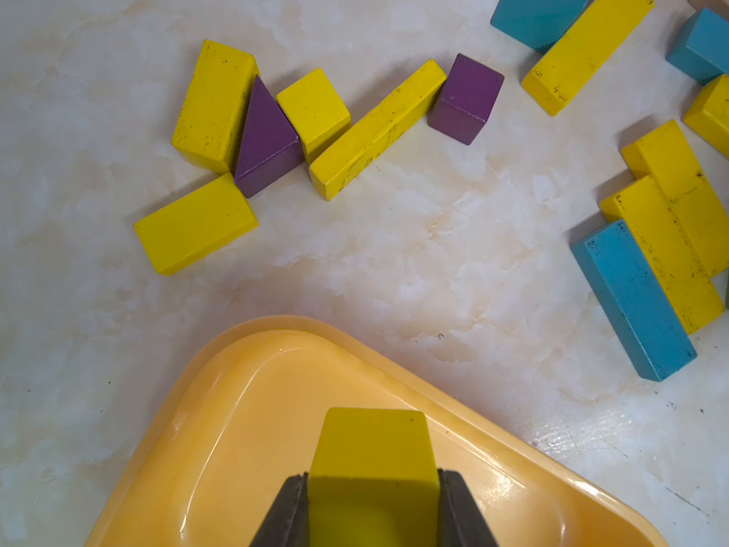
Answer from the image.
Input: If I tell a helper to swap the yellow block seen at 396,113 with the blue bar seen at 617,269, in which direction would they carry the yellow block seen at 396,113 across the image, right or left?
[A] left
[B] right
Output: B
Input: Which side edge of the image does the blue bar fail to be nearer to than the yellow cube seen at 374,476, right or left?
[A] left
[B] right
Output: A
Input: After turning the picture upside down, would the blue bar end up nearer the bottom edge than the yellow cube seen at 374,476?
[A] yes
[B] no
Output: A
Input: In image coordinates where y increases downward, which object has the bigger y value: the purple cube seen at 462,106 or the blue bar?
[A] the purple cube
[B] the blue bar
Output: B
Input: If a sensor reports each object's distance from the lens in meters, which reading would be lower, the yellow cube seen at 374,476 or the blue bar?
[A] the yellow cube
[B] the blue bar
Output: A
